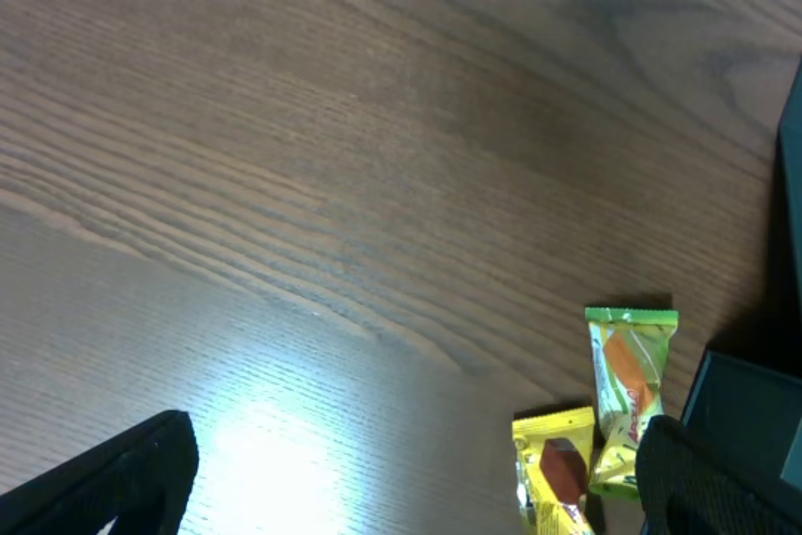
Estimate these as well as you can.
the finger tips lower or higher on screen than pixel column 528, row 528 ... higher
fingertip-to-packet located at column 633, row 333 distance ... 25.6 cm
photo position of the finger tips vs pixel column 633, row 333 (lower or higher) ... lower
